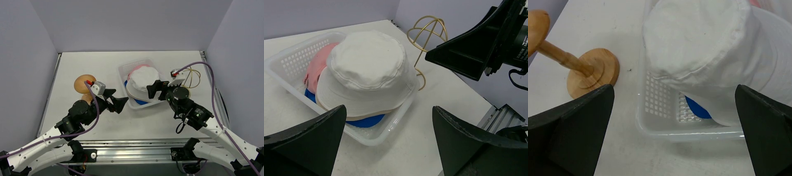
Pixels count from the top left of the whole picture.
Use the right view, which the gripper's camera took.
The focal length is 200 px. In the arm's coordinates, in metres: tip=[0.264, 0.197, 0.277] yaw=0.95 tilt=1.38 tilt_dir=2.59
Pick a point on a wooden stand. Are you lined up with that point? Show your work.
Wooden stand: pixel (562, 58)
Spot straight below the gripper: (715, 127)
Gap right in the image: about -0.318 m
Gap up in the image: about 0.162 m
Image right, in the arm's axes = (cos(yaw), sin(yaw)) = (cos(0.95), sin(0.95)) = (0.582, 0.813)
Image up, in the arm's axes = (-sin(yaw), cos(yaw)) = (-0.813, 0.582)
Move = gap right * image right + gap up * image up = -0.318 * (0.582, 0.813) + 0.162 * (-0.813, 0.582) = (-0.317, -0.164) m
New position = tip + move = (0.264, 0.197) + (-0.317, -0.164) = (-0.053, 0.033) m
Distance to move = sqrt((-0.317)^2 + (-0.164)^2) = 0.357 m
Lined up (within 0.02 m)? 0.357 >= 0.02, so no
